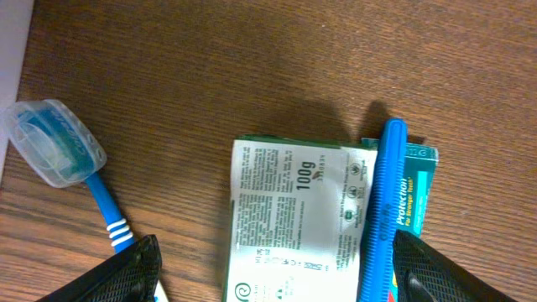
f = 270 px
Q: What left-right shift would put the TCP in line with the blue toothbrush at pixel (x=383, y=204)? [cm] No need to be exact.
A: About 5 centimetres to the right.
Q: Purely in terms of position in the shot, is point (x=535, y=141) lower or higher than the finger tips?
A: In the shot, point (x=535, y=141) appears higher than the finger tips.
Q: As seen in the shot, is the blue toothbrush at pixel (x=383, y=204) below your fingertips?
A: No.
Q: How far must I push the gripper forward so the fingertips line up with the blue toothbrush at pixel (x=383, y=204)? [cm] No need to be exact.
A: The blue toothbrush at pixel (x=383, y=204): 2 centimetres.
